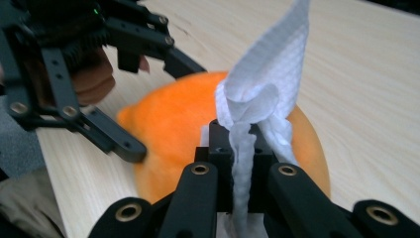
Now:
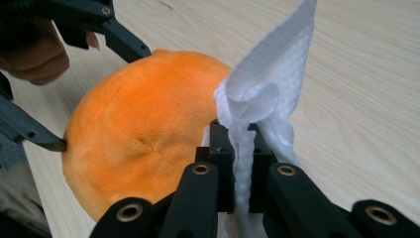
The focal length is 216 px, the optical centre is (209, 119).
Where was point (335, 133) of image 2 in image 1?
[344, 160]
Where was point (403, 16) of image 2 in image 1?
[403, 53]
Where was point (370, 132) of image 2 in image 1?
[378, 161]
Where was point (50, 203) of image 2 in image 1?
[70, 216]
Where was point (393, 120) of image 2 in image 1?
[398, 150]
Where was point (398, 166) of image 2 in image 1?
[405, 195]
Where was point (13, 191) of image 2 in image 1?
[24, 202]
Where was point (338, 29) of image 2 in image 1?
[343, 61]
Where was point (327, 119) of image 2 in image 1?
[336, 146]
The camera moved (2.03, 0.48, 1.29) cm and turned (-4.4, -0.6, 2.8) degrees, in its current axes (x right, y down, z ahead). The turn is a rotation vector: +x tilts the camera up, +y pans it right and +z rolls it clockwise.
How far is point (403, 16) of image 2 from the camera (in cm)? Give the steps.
Match in image 1: (403, 53)
Lens distortion: small
Corrected for the turn = (403, 53) rotated by (4.4, 0.6, -2.8) degrees = (409, 24)
Shift in y = 24 − 16 = 8 px, too small to triangulate
Depth ≈ 29.3 cm
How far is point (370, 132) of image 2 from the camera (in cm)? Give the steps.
Match in image 1: (378, 161)
Lens distortion: small
Corrected for the turn = (378, 161) rotated by (4.4, 0.6, -2.8) degrees = (381, 136)
Shift in x = 381 − 370 = 11 px
Pixels from centre = 381 − 209 = 172 px
Depth = (focal length × move right − pixels from centre × move ahead) / shift = (216 × 2.03 − 172 × 1.29) / 11 = (438.48 − 221.88) / 11 = 216.6 / 11 = 19.7 cm
